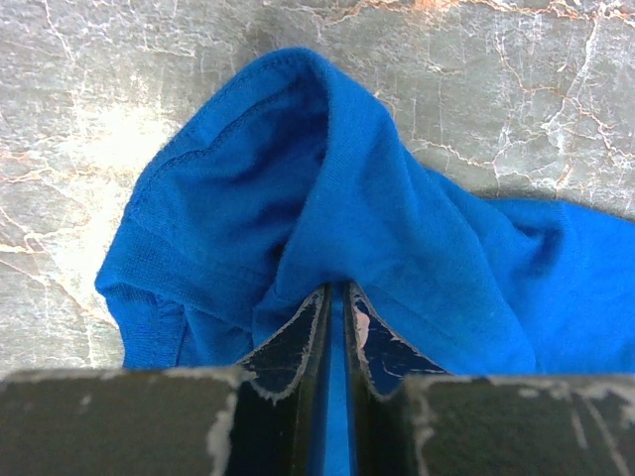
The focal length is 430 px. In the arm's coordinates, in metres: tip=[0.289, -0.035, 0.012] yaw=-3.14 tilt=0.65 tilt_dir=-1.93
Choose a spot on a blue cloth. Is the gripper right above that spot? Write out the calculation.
Blue cloth: pixel (286, 202)
Going straight down, the gripper lands at: (333, 289)
Gap right in the image ≈ -0.016 m
Gap up in the image ≈ 0.033 m
Image right, in the arm's axes = (cos(yaw), sin(yaw)) = (cos(-3.14), sin(-3.14)) = (-1.000, -0.002)
Image up, in the arm's axes = (-sin(yaw), cos(yaw)) = (0.002, -1.000)
Move = gap right × image right + gap up × image up = -0.016 × (-1.000, -0.002) + 0.033 × (0.002, -1.000) = (0.016, -0.033) m
Target = tip + move = (0.289, -0.035) + (0.016, -0.033) = (0.305, -0.068) m
Distance to move = √(0.016² + (-0.033)²) = 0.037 m
Lined up (within 0.02 m)? 0.037 ≥ 0.02, so no
